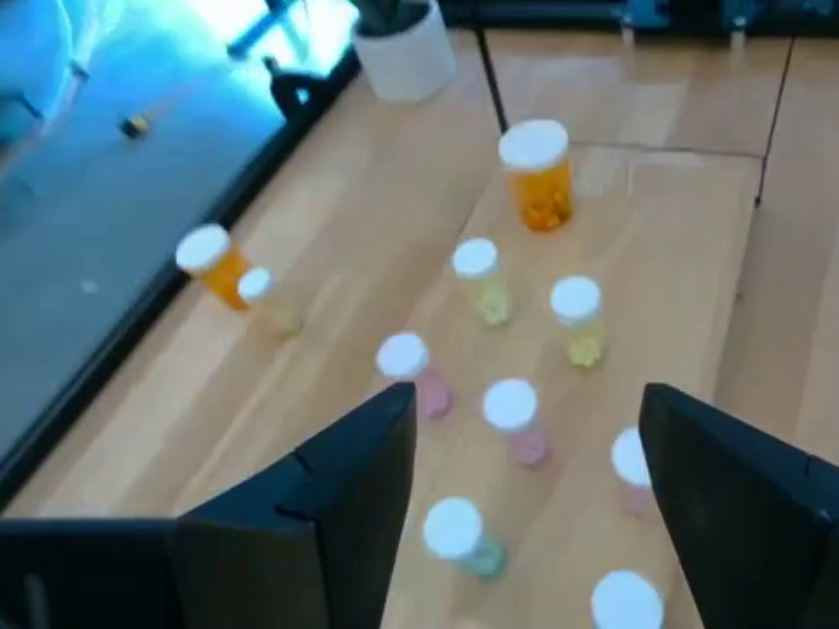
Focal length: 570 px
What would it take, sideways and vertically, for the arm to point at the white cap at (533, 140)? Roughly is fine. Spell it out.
three centimetres to the right / four centimetres up
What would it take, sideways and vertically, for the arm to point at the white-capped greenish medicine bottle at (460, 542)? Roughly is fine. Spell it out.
two centimetres to the left / twelve centimetres down
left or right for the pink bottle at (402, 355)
left
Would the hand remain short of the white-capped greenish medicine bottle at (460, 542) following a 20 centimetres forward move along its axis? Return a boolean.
false
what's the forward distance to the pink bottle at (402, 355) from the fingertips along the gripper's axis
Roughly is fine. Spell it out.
eighteen centimetres
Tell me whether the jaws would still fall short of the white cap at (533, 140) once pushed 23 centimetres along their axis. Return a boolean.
true
